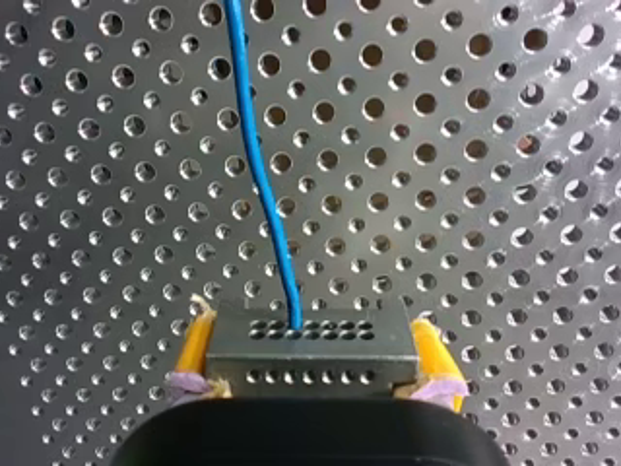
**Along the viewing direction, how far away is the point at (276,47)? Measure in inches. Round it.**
9 inches

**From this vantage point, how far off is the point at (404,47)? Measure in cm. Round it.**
23 centimetres

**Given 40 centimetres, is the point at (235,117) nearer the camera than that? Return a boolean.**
True

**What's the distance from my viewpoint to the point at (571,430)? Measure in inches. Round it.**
12 inches

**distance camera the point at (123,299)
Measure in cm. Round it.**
28 centimetres

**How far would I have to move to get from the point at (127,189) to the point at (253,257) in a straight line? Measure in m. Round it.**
0.06 metres

